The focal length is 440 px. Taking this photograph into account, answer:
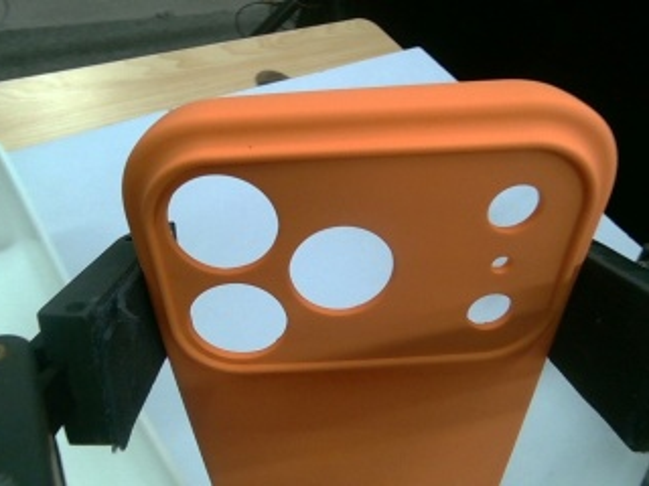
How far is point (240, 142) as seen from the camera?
6.5 cm

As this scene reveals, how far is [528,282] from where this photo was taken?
0.262 ft

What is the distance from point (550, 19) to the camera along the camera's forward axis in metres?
0.968

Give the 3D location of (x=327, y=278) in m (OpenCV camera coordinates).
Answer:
(0.002, 0.030, 0.369)

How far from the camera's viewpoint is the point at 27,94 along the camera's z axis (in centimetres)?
39.0

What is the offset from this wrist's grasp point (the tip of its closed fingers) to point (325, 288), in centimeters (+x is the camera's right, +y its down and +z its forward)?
(-0.4, 3.5, 25.0)

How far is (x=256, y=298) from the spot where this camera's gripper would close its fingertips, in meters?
0.235

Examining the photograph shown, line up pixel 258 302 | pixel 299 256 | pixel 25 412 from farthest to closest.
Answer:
1. pixel 299 256
2. pixel 258 302
3. pixel 25 412

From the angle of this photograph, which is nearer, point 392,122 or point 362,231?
point 392,122

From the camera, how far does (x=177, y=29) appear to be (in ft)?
5.275

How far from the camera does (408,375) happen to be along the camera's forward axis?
89 mm

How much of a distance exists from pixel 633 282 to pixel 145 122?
1.318ft

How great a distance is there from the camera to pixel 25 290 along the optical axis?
27.6 cm

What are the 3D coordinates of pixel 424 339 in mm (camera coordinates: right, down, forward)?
(19, 18, 85)

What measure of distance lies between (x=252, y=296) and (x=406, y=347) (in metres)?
0.260

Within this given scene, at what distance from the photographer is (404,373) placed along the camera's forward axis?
0.292 feet

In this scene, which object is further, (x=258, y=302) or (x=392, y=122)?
(x=258, y=302)

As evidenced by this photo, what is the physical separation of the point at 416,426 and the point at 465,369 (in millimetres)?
18

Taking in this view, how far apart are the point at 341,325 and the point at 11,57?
1.647 metres

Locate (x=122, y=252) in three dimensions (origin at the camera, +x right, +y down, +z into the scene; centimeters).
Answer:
(-3.8, 0.2, 8.2)

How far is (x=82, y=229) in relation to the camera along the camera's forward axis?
0.317m

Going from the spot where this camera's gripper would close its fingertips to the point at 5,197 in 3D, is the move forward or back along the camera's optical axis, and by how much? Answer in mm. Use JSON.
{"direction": "forward", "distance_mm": 131}

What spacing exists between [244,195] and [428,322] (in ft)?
1.056

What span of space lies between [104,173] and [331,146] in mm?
340

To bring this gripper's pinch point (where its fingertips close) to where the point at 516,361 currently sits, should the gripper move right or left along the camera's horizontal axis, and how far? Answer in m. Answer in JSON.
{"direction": "right", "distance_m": 0.033}

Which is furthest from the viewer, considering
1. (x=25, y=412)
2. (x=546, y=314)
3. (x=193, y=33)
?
(x=193, y=33)

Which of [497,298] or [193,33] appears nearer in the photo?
[497,298]
